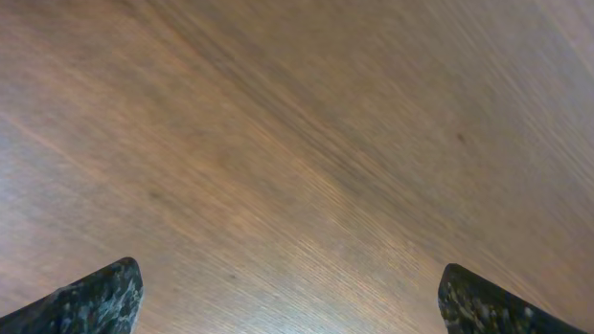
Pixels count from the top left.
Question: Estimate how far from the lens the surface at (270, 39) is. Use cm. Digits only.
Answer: 23.5

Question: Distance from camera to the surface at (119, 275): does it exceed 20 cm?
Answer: no

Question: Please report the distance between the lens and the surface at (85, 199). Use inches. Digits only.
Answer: 7.9

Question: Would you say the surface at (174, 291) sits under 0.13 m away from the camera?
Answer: no

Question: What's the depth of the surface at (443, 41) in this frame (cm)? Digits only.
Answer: 28.3

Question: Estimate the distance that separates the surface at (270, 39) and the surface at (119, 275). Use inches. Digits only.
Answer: 7.8

